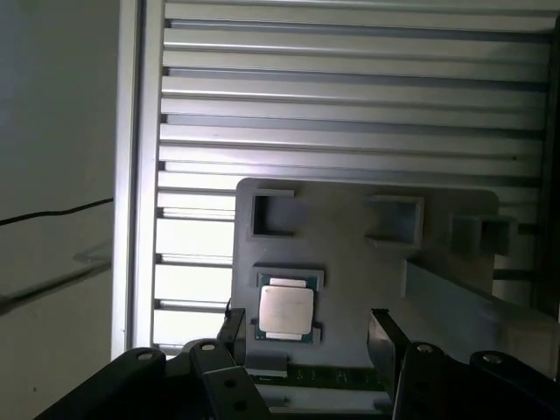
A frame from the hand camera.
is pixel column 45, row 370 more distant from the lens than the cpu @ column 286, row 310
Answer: yes
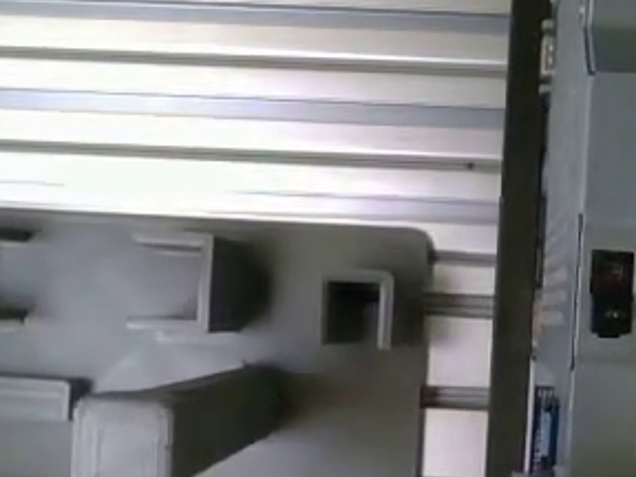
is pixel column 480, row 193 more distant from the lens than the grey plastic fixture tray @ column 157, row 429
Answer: yes
